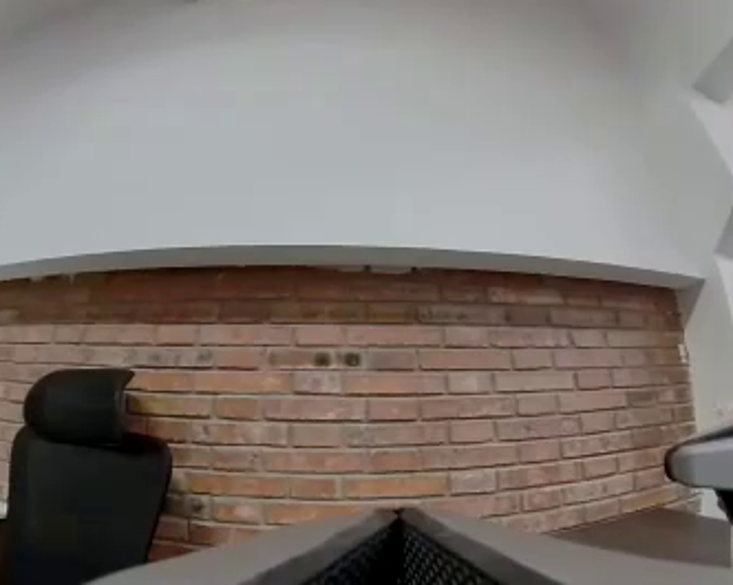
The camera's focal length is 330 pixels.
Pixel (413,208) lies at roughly 77.9 centimetres from the camera.
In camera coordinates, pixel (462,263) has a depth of 79.9 centimetres.
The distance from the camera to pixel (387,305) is 83.6 centimetres.
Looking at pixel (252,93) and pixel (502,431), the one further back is pixel (252,93).
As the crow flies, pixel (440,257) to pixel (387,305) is 17.9 centimetres.
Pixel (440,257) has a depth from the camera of 77.9 centimetres.
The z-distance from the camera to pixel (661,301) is 86.8 centimetres.
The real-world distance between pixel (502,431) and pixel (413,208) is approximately 58.0 centimetres.
